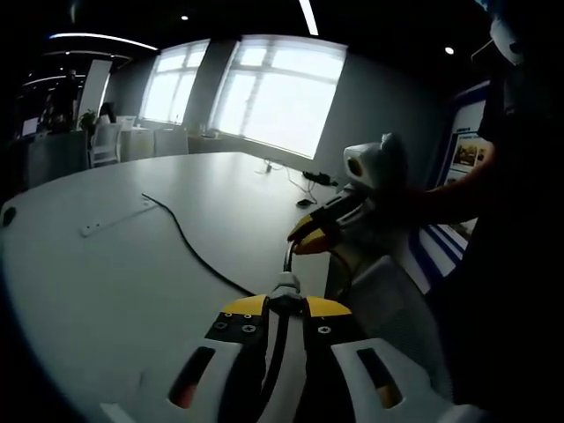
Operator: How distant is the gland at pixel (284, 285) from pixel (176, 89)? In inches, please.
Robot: 163.4 in
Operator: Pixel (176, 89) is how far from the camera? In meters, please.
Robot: 2.623 m
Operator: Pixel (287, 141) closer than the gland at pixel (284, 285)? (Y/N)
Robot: N
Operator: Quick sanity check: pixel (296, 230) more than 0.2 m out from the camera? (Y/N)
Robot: Y
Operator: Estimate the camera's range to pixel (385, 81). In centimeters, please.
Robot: 164.1 cm
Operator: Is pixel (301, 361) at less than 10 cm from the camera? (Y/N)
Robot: N
